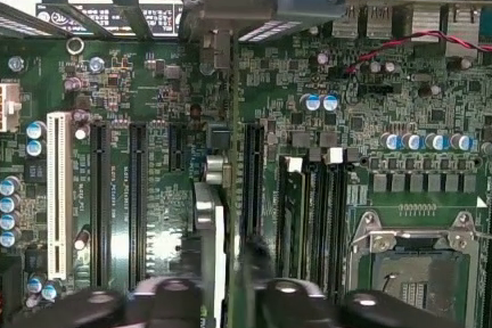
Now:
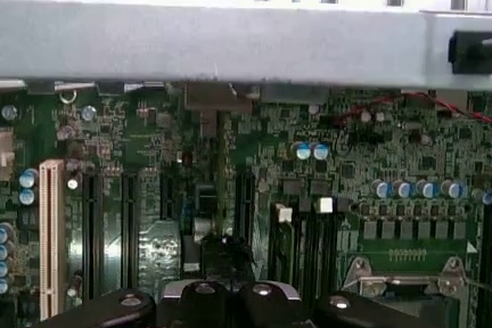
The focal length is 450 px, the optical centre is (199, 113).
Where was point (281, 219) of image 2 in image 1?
[291, 169]
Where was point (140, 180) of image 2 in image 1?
[148, 132]
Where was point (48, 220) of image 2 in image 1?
[56, 169]
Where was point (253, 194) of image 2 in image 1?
[262, 146]
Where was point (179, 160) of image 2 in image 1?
[187, 112]
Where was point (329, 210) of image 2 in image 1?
[339, 160]
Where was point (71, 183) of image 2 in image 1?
[78, 134]
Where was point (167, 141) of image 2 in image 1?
[176, 93]
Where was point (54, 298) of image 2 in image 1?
[62, 250]
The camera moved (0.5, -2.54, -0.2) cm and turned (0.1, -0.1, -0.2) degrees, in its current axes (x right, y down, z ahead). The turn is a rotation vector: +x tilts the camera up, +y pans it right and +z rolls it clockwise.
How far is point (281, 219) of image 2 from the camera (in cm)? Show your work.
Same point in image 1: (291, 169)
Lens distortion: small
Corrected for the turn = (291, 169) rotated by (-0.1, 0.1, 0.2) degrees = (292, 170)
Disparity in y = 170 - 219 = -49 px
Pixels from centre = 170 - 113 = 57 px
Depth = (focal length · move down - pixels from centre · move ahead) / disparity = (450 · (-2.54) - 57 · (-0.2)) / (-49) = (-1143 - (-11.4)) / (-49) = -1131.6 / (-49) = 23.1 cm
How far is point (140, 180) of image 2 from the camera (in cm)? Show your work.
Same point in image 1: (148, 132)
Lens distortion: small
Corrected for the turn = (148, 132) rotated by (-0.1, 0.1, 0.2) degrees = (149, 133)
Disparity in y = 133 - 180 = -47 px
Pixels from centre = 133 - 113 = 20 px
Depth = (focal length · move down - pixels from centre · move ahead) / disparity = (450 · (-2.54) - 20 · (-0.2)) / (-47) = (-1143 - (-4)) / (-47) = -1139 / (-47) = 24.2 cm
